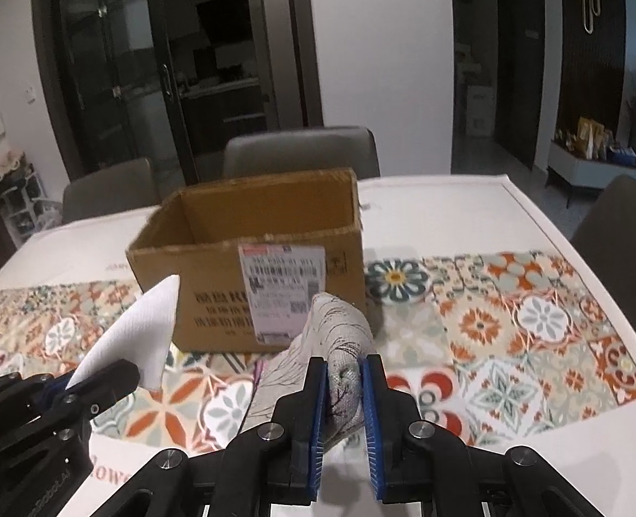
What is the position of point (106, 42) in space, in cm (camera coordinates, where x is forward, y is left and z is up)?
(123.4, 113.1, 114.3)

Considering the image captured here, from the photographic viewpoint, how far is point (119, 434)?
0.938 feet

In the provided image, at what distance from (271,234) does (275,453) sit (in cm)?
37.0

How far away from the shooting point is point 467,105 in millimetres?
2984

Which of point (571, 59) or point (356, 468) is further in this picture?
point (571, 59)

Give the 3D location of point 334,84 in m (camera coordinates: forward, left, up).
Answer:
(1.294, -0.059, 0.739)

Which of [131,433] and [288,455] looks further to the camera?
[131,433]

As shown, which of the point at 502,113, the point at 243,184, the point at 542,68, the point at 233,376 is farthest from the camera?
the point at 502,113

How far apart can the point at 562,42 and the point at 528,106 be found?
2.680 ft

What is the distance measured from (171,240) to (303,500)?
373 millimetres

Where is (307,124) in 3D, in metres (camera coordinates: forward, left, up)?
(1.422, 0.052, 0.601)

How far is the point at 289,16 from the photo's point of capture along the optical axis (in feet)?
3.918

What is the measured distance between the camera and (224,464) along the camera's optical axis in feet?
0.204

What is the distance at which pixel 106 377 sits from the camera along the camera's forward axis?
0.427ft

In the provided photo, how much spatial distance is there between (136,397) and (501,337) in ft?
1.400

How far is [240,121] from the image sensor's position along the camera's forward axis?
125.98 inches

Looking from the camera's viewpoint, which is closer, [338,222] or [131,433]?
[131,433]

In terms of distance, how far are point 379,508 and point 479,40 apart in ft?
12.762

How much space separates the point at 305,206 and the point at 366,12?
1.180 meters

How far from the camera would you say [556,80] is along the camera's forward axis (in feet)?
5.676

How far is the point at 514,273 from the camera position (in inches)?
16.23

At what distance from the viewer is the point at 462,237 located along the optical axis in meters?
0.499

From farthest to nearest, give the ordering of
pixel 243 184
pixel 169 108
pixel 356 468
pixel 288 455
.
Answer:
pixel 169 108
pixel 243 184
pixel 356 468
pixel 288 455
